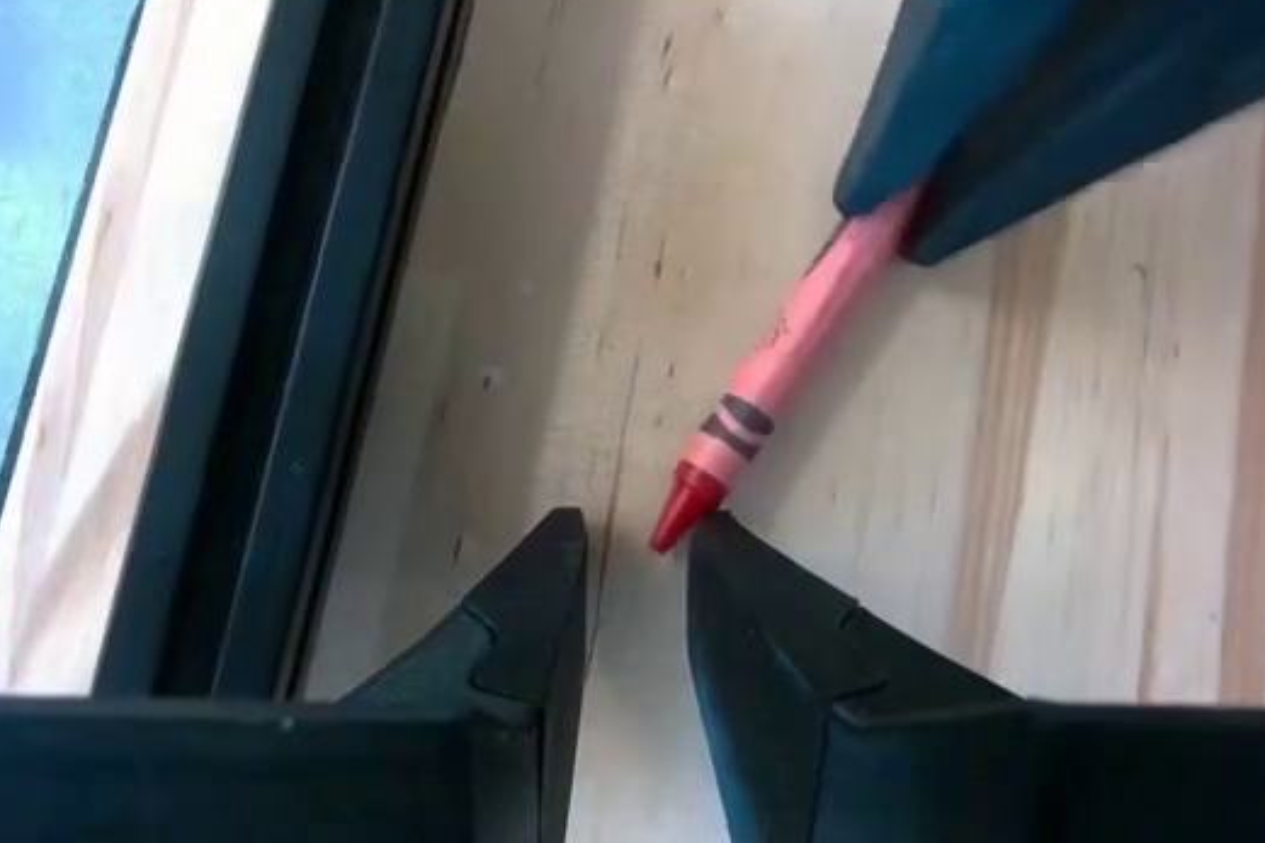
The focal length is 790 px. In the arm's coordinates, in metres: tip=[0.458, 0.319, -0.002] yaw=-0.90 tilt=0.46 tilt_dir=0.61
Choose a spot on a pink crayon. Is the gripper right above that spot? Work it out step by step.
Pink crayon: pixel (741, 421)
Where the gripper would land: (638, 549)
Offset right in the image: about 0.014 m
Offset up in the image: about 0.017 m
Image right, in the arm's axes = (cos(yaw), sin(yaw)) = (cos(-0.90), sin(-0.90)) = (0.622, -0.783)
Image up, in the arm's axes = (-sin(yaw), cos(yaw)) = (0.783, 0.622)
Move = offset right * image right + offset up * image up = 0.014 * (0.622, -0.783) + 0.017 * (0.783, 0.622) = (0.022, 0.000) m
Target = tip + move = (0.458, 0.319) + (0.022, 0.000) = (0.480, 0.319) m
Distance to move = sqrt(0.022^2 + 0.000^2) = 0.022 m
Lined up (within 0.02 m)? 0.022 >= 0.02, so no
